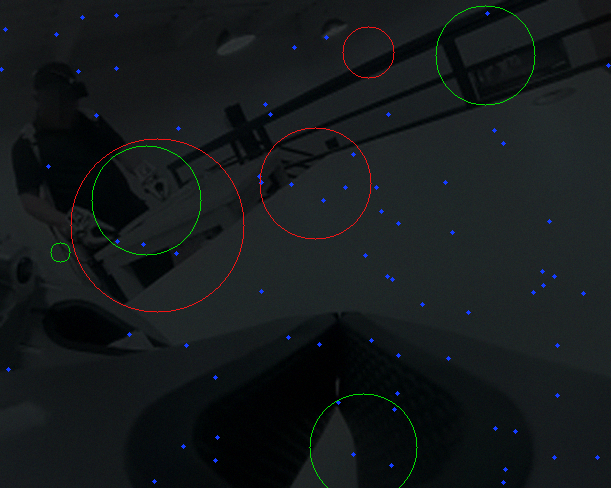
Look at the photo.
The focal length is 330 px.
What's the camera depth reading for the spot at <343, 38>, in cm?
approx. 545.4 cm
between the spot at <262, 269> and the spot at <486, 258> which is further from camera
the spot at <262, 269>
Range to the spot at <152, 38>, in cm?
approx. 406.4 cm
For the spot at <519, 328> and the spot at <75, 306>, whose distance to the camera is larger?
the spot at <75, 306>
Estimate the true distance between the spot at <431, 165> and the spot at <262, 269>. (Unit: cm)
approx. 23.2 cm
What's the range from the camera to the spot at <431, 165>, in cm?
approx. 37.9 cm
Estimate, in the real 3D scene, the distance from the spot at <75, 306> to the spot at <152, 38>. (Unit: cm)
approx. 529.2 cm
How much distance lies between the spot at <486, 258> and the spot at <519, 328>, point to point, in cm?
approx. 6.3 cm
